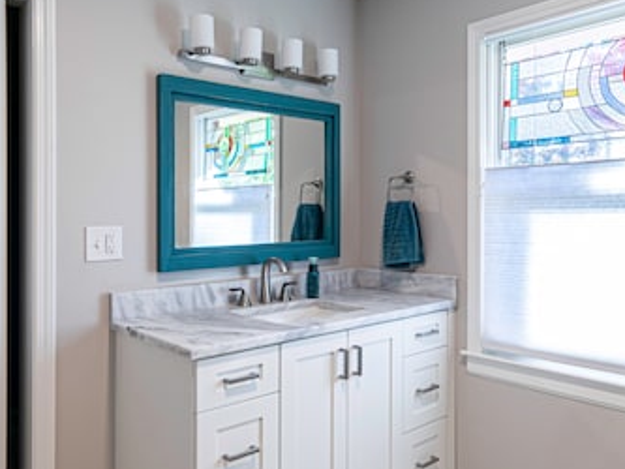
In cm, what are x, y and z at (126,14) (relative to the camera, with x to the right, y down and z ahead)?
(-69, -81, 208)

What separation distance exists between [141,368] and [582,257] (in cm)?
167

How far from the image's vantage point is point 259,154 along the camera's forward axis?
2466mm

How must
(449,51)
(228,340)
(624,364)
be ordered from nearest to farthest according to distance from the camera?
(228,340) < (624,364) < (449,51)

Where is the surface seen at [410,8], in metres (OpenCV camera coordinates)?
(0.46, -1.07, 2.71)

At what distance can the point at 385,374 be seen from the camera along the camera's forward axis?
217 cm

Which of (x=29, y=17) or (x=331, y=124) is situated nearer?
(x=29, y=17)

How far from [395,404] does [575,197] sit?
1.07 m

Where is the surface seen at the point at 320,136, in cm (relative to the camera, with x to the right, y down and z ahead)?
(3, -48, 274)

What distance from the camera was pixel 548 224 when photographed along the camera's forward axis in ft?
7.24

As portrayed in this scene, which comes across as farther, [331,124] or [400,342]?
[331,124]

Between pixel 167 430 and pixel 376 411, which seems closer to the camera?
pixel 167 430

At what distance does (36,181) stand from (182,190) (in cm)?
55

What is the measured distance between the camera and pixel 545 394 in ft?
7.12

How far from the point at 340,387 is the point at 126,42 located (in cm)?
150

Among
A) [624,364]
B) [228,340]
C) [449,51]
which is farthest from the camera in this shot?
[449,51]

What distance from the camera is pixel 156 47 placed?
84.7 inches

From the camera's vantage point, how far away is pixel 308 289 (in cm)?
253

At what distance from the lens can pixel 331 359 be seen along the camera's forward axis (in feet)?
6.43

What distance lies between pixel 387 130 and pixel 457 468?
1647mm

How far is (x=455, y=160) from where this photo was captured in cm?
252

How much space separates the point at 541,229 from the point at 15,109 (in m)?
2.04

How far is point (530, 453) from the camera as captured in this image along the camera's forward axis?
2211 mm
